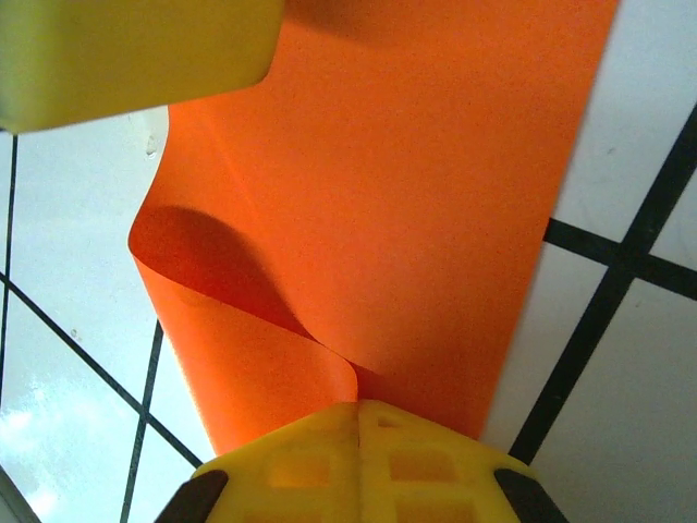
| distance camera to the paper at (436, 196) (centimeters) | 8.1 |
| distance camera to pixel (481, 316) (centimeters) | 7.9 |
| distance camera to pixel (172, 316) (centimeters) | 12.1 |
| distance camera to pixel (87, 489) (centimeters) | 16.8 |
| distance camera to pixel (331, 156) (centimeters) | 9.1 |
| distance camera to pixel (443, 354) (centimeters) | 8.3 |
